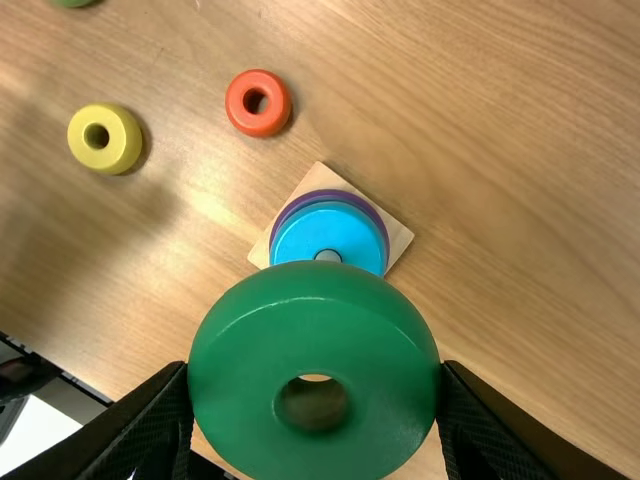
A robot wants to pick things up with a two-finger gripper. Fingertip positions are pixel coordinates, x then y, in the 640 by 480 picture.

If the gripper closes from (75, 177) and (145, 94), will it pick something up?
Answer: Yes

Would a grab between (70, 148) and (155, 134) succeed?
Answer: Yes

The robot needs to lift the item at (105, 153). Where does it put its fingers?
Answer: [[108, 187], [117, 91]]

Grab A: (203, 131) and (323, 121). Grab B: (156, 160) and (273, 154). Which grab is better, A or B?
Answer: A

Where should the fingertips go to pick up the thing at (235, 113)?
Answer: [[229, 141], [294, 70]]

